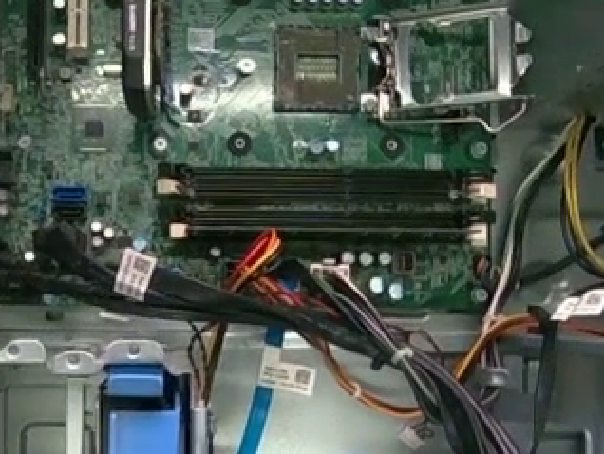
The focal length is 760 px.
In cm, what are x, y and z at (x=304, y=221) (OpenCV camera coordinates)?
(0.1, -0.2, 36.6)

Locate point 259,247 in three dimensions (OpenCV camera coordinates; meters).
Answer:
(-0.018, 0.009, 0.306)

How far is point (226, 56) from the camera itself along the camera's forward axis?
14.92 inches

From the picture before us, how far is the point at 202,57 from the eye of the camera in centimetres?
37.7

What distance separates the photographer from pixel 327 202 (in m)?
0.371

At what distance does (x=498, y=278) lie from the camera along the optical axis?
0.387 meters

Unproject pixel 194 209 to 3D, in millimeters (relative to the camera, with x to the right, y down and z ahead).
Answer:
(-51, -8, 357)

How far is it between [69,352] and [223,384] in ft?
0.542

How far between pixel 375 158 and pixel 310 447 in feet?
0.486

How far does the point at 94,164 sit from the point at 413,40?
170 millimetres

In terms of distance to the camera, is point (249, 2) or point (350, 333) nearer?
point (350, 333)

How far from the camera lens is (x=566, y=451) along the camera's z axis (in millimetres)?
325

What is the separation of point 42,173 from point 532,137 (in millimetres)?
248

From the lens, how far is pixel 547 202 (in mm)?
407

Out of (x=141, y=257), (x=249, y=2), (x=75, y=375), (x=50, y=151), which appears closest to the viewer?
(x=75, y=375)

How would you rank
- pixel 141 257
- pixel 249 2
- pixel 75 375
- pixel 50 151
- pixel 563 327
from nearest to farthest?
pixel 75 375 → pixel 141 257 → pixel 563 327 → pixel 50 151 → pixel 249 2

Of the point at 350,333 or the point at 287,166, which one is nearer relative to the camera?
the point at 350,333

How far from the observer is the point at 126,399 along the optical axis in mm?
220

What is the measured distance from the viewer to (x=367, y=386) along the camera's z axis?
0.385 m

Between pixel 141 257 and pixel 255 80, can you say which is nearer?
pixel 141 257

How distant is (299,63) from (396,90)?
4.9cm

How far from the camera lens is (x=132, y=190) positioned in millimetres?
363

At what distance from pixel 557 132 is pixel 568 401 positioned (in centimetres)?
15.7
